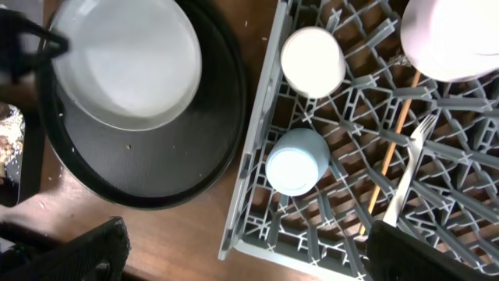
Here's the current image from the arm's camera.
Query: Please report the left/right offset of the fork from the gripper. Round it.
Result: 22 cm to the right
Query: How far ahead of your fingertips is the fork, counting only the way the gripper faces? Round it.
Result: 22 cm
